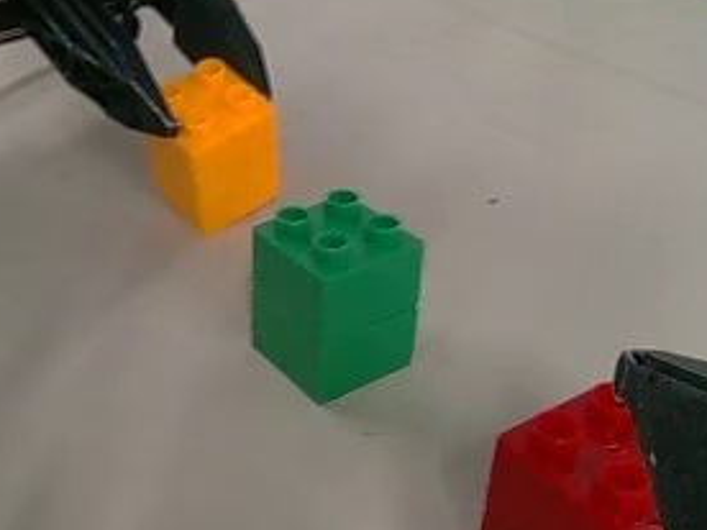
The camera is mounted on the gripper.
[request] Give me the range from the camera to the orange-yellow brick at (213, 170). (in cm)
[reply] 30.8 cm
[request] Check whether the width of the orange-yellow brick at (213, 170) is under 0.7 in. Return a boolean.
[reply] false
